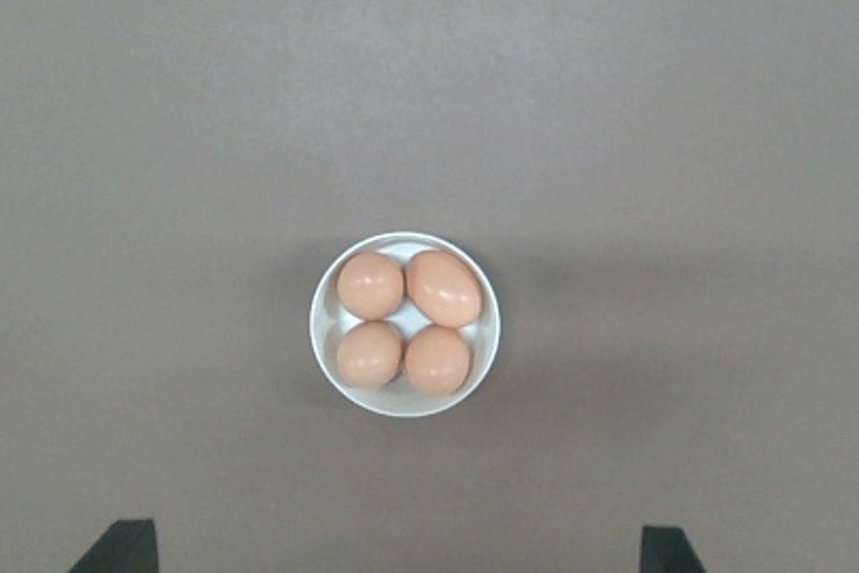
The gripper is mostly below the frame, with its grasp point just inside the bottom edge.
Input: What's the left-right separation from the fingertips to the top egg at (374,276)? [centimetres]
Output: left: 4.0 cm
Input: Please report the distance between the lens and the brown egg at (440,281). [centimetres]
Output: 51.9 cm
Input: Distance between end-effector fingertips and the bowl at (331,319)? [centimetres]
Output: 37.8 cm
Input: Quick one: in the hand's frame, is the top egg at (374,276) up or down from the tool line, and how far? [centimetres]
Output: up: 0.1 cm
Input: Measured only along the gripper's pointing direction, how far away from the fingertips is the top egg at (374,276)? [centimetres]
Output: 34.9 cm
